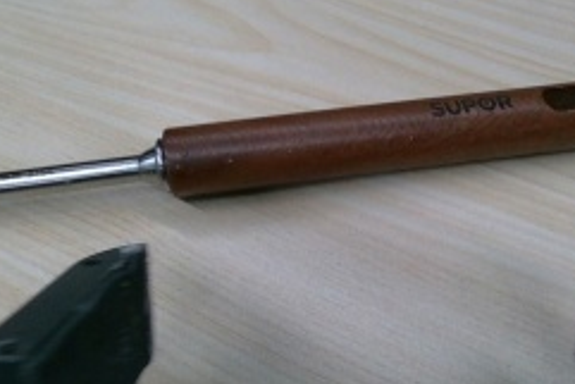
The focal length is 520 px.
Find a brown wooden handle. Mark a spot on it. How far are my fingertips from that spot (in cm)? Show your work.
Where the fingertips would meet: pixel (355, 261), depth ≈ 11.2 cm
Brown wooden handle: pixel (261, 153), depth ≈ 12.9 cm
Ahead = object depth − fingertip depth = 12.9 − 11.2 = 1.7 cm
Right of the fingertips ≈ -2.2 cm
Down from the fingertips ≈ -2.6 cm
Distance = √(ahead² + right² + down²) = √(1.7² + (-2.2)² + (-2.6)²) = 3.8 cm
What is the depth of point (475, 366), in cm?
11.6
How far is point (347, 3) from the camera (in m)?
0.184
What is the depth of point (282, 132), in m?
0.131
